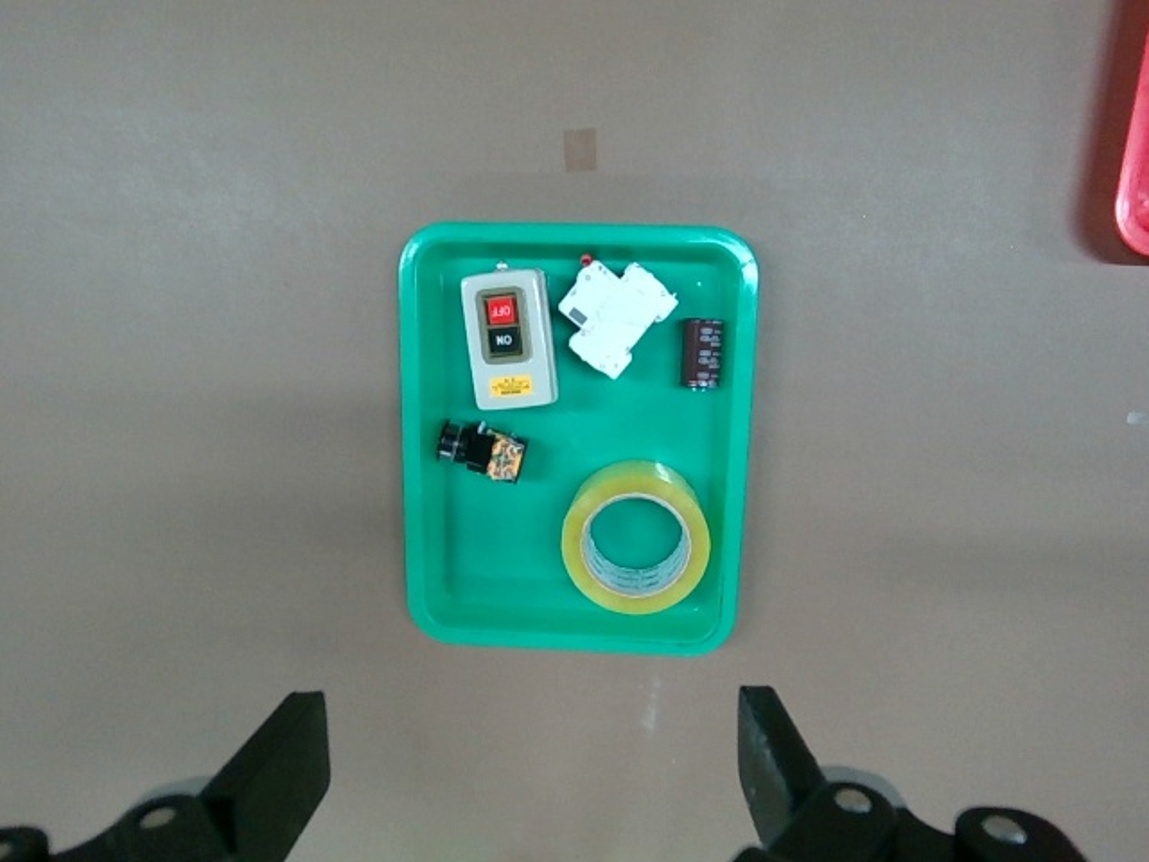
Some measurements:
What is the 3D position of the yellow tape roll relative to the camera, given as x, y, z in cm with axes x right, y down, z forward?
[5.8, 11.3, 52.7]
